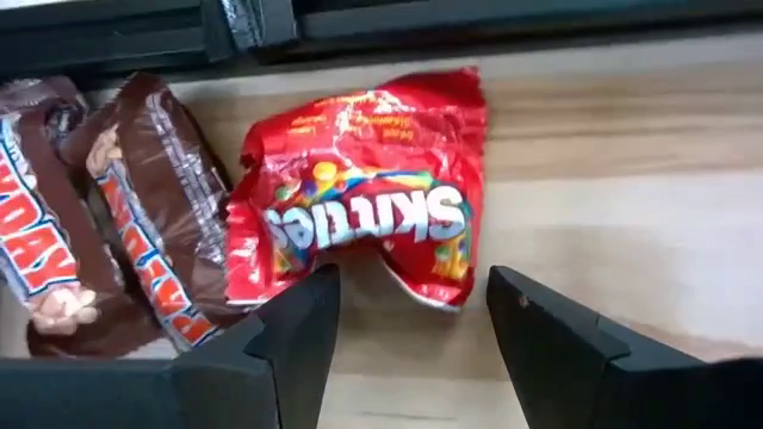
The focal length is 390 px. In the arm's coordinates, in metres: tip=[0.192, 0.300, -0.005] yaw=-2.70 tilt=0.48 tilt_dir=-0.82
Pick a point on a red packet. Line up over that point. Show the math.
Red packet: at (359, 192)
Going straight down, the gripper lands at: (419, 285)
Gap right in the picture ~ -0.013 m
Gap up in the picture ~ 0.024 m
Picture right, in the arm's axes = (cos(yaw), sin(yaw)) = (cos(-2.70), sin(-2.70)) = (-0.904, -0.427)
Picture up, in the arm's axes = (-sin(yaw), cos(yaw)) = (0.427, -0.904)
Move = gap right * picture right + gap up * picture up = -0.013 * (-0.904, -0.427) + 0.024 * (0.427, -0.904) = (0.022, -0.016) m
Target = tip + move = (0.192, 0.300) + (0.022, -0.016) = (0.214, 0.284) m
Distance to move = sqrt(0.022**2 + (-0.016)**2) = 0.027 m
Already lined up (within 0.02 m)? 0.027 >= 0.02, so no
